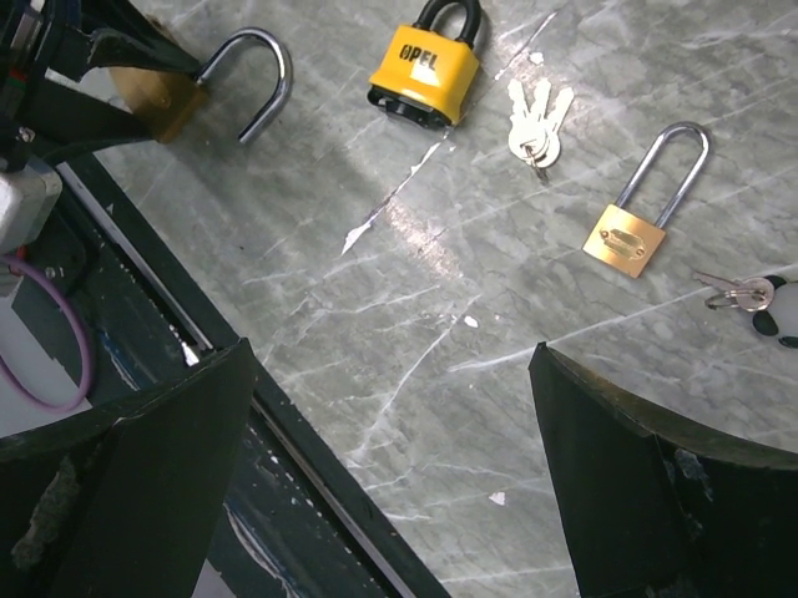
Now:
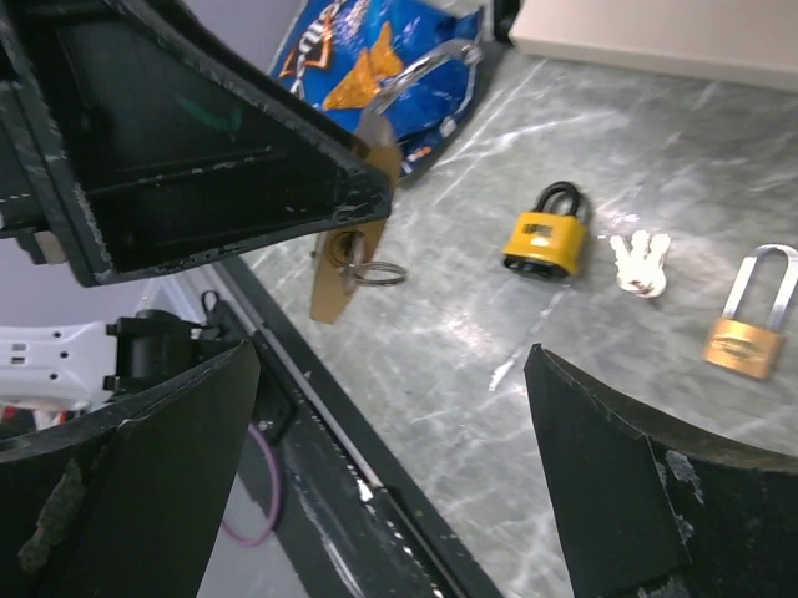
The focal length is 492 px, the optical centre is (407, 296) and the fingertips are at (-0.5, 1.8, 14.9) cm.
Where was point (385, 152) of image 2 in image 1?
out of view
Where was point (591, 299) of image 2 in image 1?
[472, 159]
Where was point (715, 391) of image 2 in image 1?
[585, 283]
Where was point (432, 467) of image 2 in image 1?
[269, 335]
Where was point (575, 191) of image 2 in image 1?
[475, 4]
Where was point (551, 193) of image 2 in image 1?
[444, 3]
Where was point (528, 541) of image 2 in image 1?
[371, 416]
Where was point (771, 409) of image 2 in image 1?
[634, 307]
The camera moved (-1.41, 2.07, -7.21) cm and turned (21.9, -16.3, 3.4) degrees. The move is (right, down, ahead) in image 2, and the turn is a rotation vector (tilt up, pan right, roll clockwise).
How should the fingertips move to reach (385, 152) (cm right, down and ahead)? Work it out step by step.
Same point in image 1: out of view, so can't triangulate
Estimated depth ~ 15.0 cm
Right of the camera = (x - centre x) * depth / focal length = (385 - 407) * 15.0 / 492 = -0.7 cm
Down from the camera = (y - centre y) * depth / focal length = (152 - 296) * 15.0 / 492 = -4.4 cm
From the fingertips = (right, down, depth) - fingertips = (-0.7, -4.4, 15.0) - (-0.5, 1.8, 14.9) = (-0.2, -6.2, 0.1) cm
Would the fingertips close on that exact spot? no
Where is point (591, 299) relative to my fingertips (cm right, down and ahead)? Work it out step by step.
Same point in image 1: (472, 159)
Lens distortion: small
Corrected for the turn = (472, 159) rotated by (-21.9, 16.3, -3.4) degrees = (618, 341)
Disparity in y = 341 - 299 = 42 px
Pixels from centre = 341 - 296 = 45 px
Depth = (focal length * move down - pixels from centre * move ahead) / disparity = (492 * 2.07 - 45 * (-7.21)) / 42 = (1018.44 - (-324.45)) / 42 = 1342.89 / 42 = 32.0 cm
Right of the camera = (x - centre x) * depth / focal length = (591 - 407) * 32.0 / 492 = 12.0 cm
Down from the camera = (y - centre y) * depth / focal length = (299 - 296) * 32.0 / 492 = 0.2 cm
From the fingertips = (right, down, depth) - fingertips = (12.0, 0.2, 32.0) - (-0.5, 1.8, 14.9) = (12.5, -1.6, 17.1) cm
Would the fingertips close on that exact spot? no
